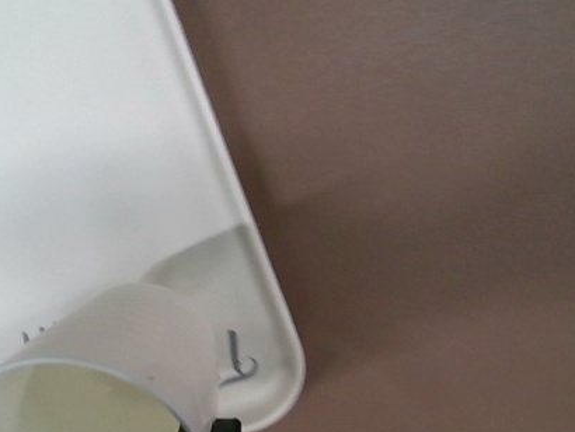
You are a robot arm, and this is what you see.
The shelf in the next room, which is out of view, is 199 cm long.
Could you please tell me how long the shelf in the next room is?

The shelf in the next room is 199 cm long.

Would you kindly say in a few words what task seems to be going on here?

Handling a cup over a tray

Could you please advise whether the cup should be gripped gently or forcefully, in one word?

Gently

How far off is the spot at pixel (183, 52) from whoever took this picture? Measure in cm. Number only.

20.4

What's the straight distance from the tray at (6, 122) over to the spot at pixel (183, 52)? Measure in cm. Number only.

8.0

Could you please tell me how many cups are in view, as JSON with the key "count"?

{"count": 1}

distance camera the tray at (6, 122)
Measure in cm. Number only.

21.6

